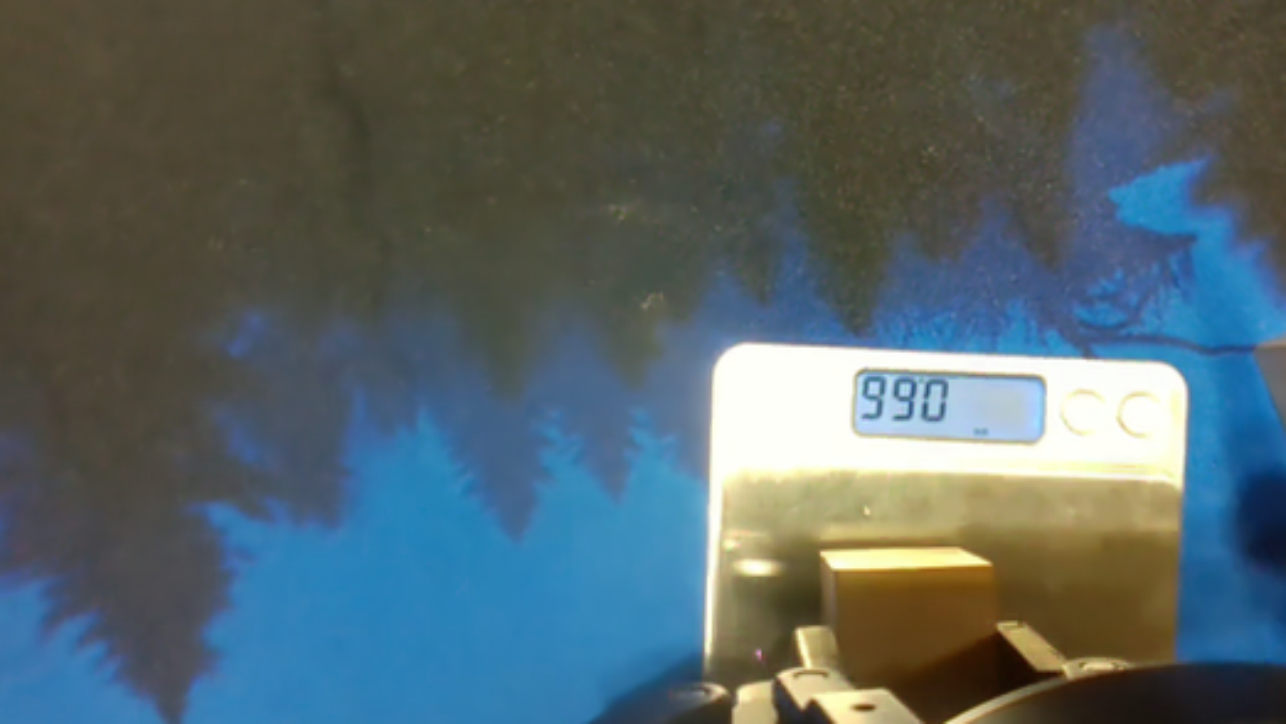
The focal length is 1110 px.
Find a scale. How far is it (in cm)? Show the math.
Position in the image: (994, 454)
Endpoints: (711, 514), (1179, 527)
Apparent size = sqrt((1179 - 711)^2 + (527 - 514)^2) = 468 px
Real size: about 10.4 cm
Depth = focal length * real size / apparent size = 1110 * 10.4 / 468 = 24.7 cm
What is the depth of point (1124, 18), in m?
0.26
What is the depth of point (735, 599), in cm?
24.8
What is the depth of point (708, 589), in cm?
25.0
